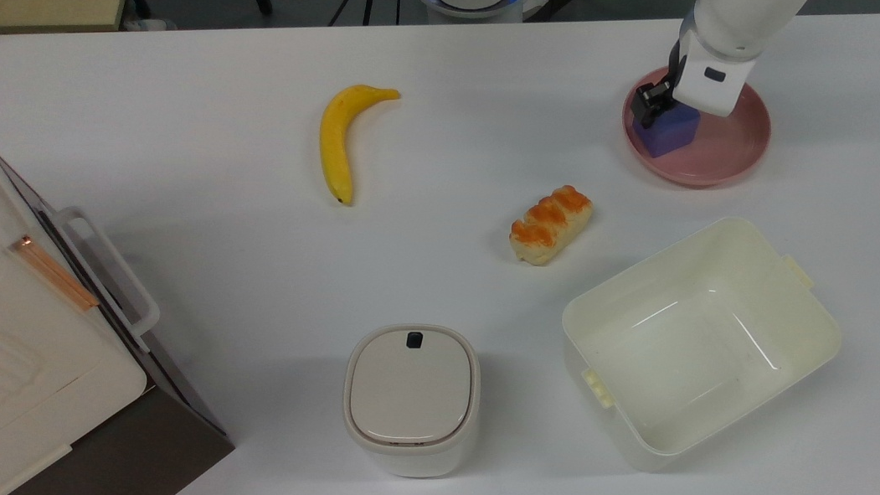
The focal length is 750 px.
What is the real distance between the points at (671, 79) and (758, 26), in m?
0.164
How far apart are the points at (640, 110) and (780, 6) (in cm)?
24.7
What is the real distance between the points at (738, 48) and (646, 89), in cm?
14.5
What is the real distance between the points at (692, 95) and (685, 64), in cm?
3.2
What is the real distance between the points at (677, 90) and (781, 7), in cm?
13.3
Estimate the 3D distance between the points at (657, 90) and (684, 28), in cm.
9.7
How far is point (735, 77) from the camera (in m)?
0.768
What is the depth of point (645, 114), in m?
0.903
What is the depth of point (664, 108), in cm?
91.0
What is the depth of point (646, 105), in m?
0.872
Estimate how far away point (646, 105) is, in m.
0.873
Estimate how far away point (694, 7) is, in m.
0.760
